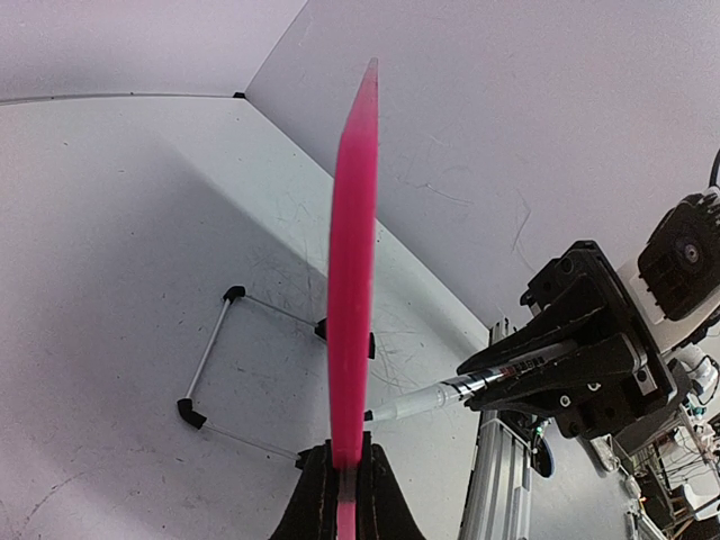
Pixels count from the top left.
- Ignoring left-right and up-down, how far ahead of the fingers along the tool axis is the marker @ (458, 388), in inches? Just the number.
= 1.7
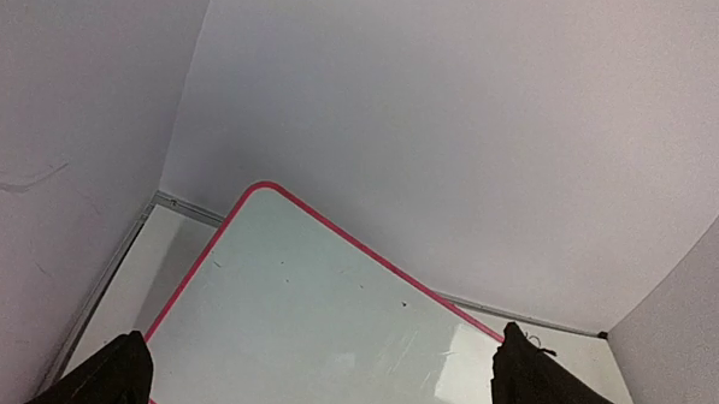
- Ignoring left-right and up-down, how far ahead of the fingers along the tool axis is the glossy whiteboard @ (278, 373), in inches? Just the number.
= 7.1
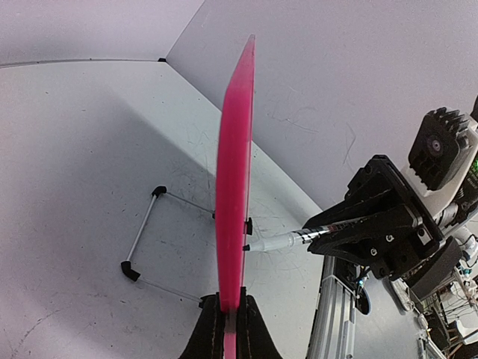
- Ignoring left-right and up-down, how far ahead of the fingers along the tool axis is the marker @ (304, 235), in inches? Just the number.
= 2.5
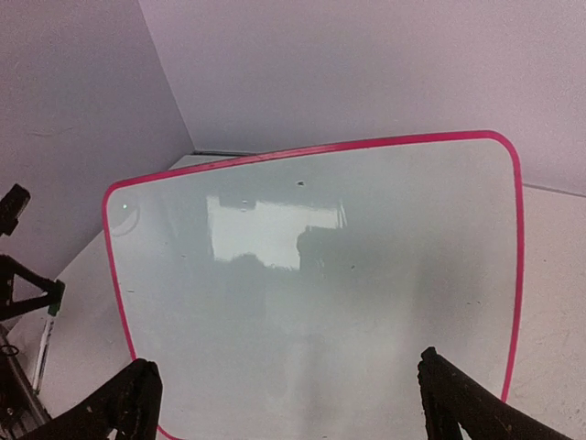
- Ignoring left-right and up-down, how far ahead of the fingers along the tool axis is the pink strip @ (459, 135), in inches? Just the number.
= 5.3
